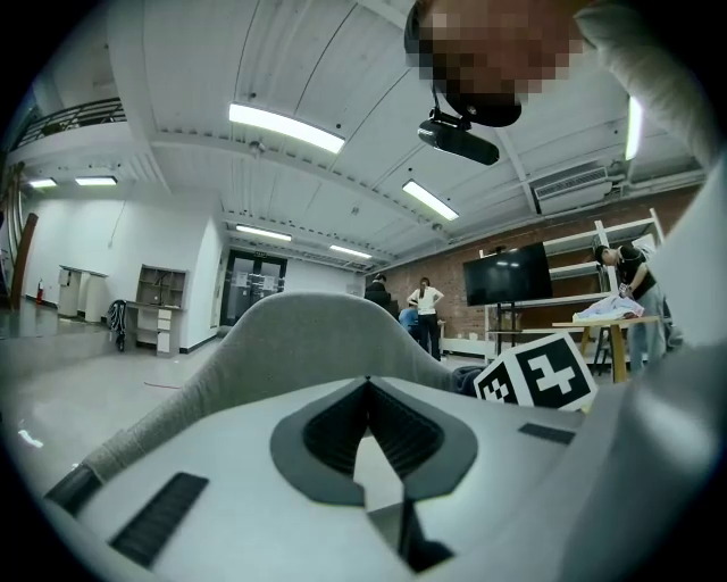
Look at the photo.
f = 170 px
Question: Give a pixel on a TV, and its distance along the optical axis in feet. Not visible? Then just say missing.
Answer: (523,274), 6.0 ft

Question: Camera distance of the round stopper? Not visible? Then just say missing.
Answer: missing

